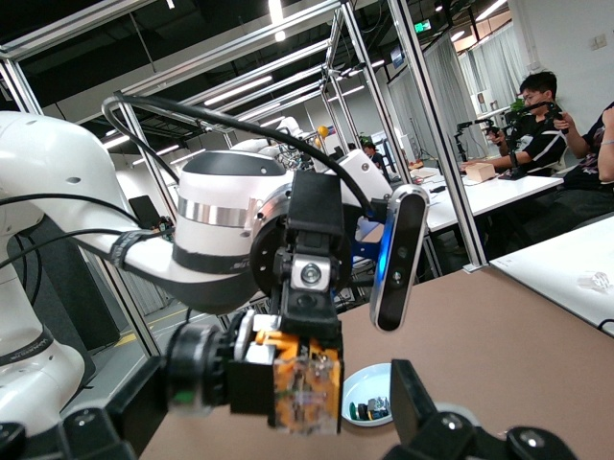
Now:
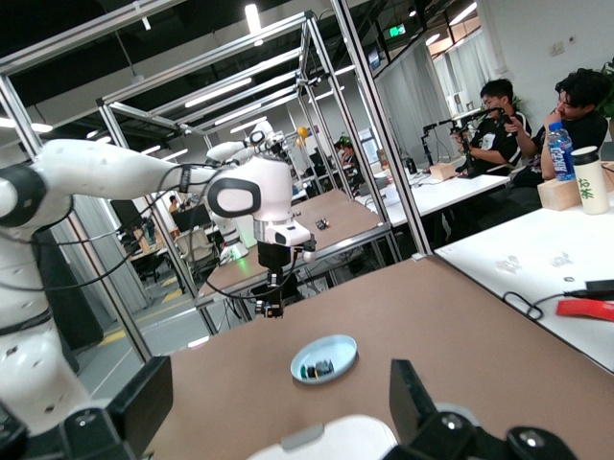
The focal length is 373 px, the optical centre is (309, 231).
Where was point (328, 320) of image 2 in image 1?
[373, 342]
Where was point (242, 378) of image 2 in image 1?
hidden
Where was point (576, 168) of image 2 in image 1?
out of view
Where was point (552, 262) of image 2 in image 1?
out of view
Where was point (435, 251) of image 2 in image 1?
[490, 262]
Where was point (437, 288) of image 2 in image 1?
[505, 309]
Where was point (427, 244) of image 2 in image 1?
[482, 254]
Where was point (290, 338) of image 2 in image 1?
hidden
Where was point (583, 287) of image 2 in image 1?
out of view
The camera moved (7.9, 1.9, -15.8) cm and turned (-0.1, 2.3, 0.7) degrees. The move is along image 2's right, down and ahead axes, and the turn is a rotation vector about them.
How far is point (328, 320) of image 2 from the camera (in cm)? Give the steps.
In image 1: (373, 342)
Lens distortion: small
Corrected for the turn = (373, 342) rotated by (0.1, -2.3, -0.7) degrees = (359, 340)
Parallax in x = 359 - 328 = 31 px
Pixels from centre = 359 - 309 = 50 px
Depth = (focal length * move right - pixels from centre * move ahead) / parallax = (373 * 7.9 - 50 * (-15.8)) / 31 = (2946.7 - (-790)) / 31 = 3736.7 / 31 = 120.5 cm
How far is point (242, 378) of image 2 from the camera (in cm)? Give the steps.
In image 1: hidden, so can't triangulate
Depth ~ 106.5 cm
